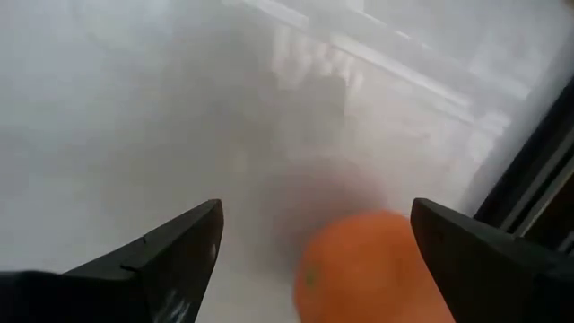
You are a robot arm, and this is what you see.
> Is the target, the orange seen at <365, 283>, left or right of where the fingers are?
right
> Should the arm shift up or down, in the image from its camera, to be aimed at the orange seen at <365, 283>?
down
